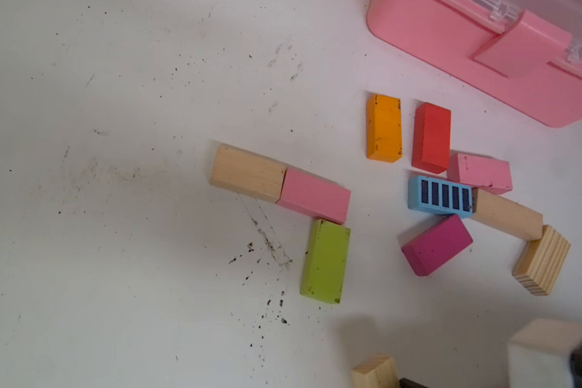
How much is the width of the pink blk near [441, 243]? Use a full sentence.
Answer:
The real-world width of the pink blk near [441, 243] is close to 0.030 meters.
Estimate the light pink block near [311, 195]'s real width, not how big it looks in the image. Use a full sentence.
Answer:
The width of the light pink block near [311, 195] is 0.032 meters.
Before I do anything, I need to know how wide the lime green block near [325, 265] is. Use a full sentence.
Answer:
The real width of the lime green block near [325, 265] is roughly 0.033 meters.
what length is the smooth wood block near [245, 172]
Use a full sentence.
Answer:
The estimate for the length of the smooth wood block near [245, 172] is 0.059 meters.
